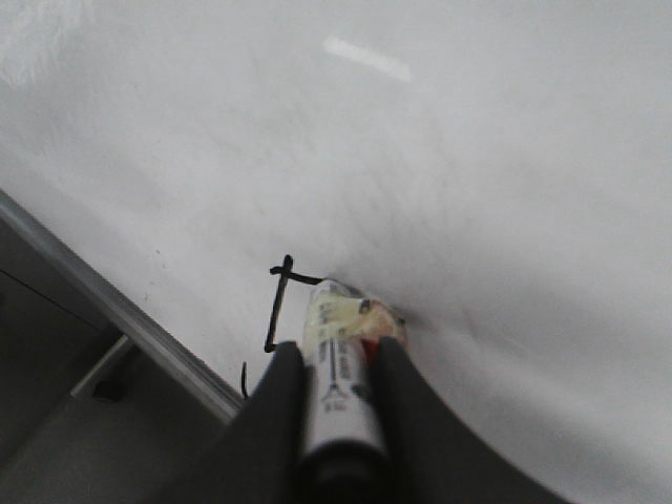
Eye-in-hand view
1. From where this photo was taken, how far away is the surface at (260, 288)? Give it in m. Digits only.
0.224
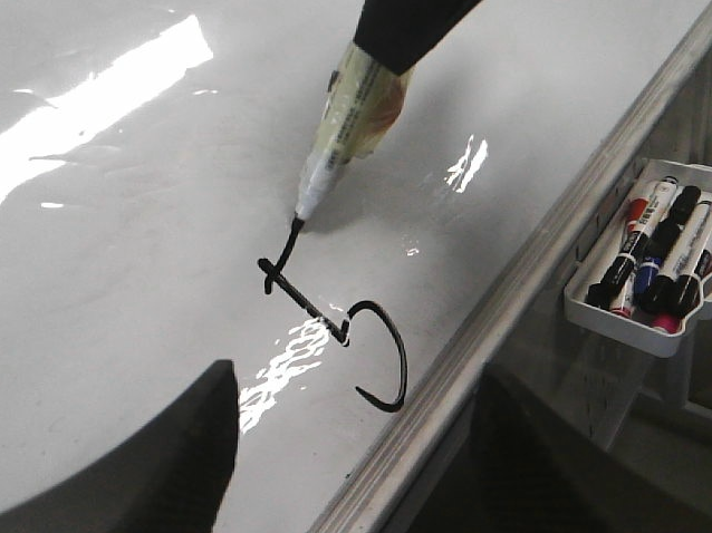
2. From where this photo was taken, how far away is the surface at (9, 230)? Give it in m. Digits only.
0.193
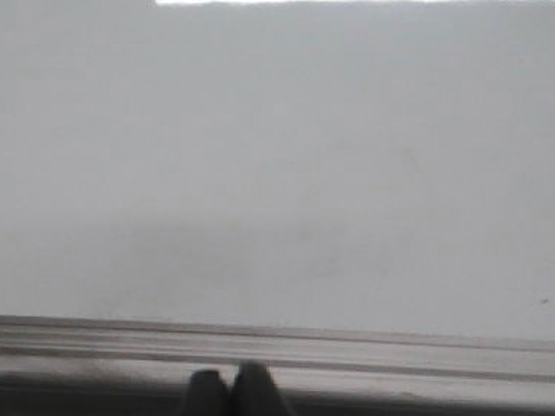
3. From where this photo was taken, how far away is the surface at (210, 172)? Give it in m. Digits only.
0.216
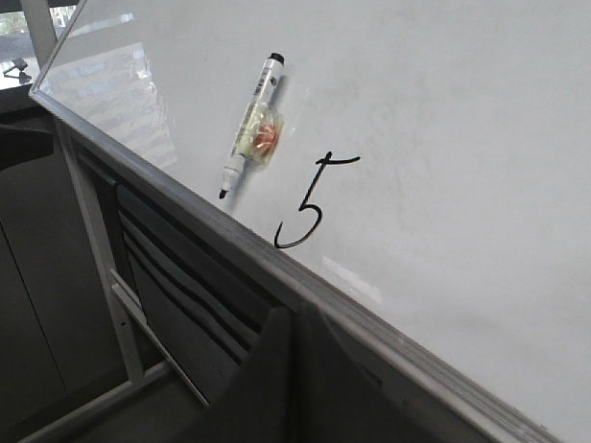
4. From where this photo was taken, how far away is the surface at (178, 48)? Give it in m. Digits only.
0.538
